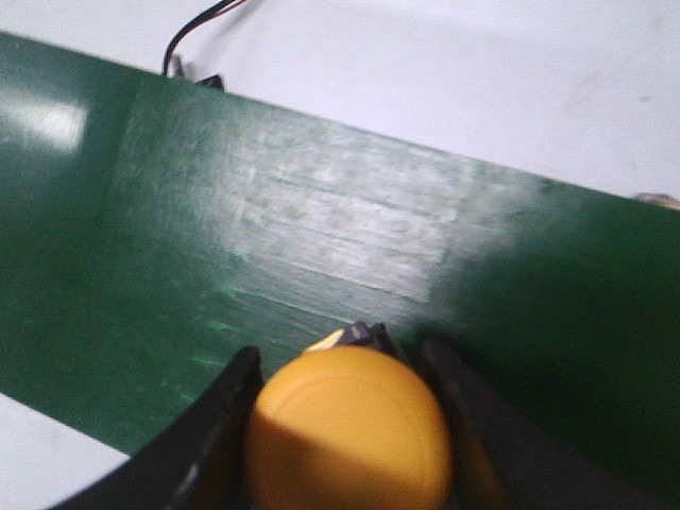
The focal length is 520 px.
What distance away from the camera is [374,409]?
0.09 meters

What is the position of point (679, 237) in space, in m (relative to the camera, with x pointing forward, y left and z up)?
(0.162, -0.105, 0.002)

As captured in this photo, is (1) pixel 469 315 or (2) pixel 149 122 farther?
(2) pixel 149 122

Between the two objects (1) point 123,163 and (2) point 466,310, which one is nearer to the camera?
(2) point 466,310

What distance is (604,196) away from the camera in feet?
0.55

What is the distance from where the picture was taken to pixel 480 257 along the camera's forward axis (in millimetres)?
178

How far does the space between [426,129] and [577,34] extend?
0.08 meters

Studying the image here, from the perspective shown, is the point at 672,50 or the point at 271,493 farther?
the point at 672,50

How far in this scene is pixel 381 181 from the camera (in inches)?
7.39

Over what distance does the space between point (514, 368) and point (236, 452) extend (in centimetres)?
11.6

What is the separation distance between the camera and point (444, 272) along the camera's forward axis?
0.18m

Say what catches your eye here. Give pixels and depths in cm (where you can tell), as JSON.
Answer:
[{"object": "black cable", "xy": [193, 23]}, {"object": "yellow button", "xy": [350, 426], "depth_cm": 8.7}]

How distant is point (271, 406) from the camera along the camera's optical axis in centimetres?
9.0

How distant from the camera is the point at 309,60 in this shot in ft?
0.90

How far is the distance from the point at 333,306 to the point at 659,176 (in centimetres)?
15.5

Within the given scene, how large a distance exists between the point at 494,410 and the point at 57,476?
0.30 metres

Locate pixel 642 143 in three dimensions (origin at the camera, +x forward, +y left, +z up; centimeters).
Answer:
(23.1, -13.4, 4.3)

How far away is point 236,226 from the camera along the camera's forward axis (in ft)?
0.66
